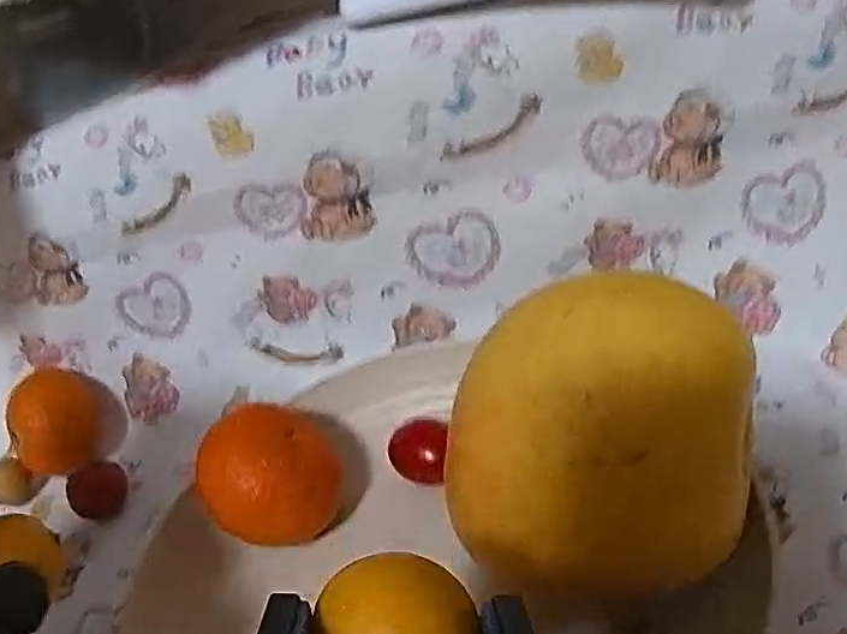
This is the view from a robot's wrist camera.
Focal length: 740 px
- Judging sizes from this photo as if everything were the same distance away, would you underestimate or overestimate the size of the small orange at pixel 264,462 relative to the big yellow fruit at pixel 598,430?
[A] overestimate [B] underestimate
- B
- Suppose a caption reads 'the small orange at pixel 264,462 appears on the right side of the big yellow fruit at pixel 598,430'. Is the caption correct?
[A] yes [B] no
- B
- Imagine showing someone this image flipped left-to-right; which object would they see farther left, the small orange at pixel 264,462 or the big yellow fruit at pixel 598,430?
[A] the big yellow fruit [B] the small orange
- A
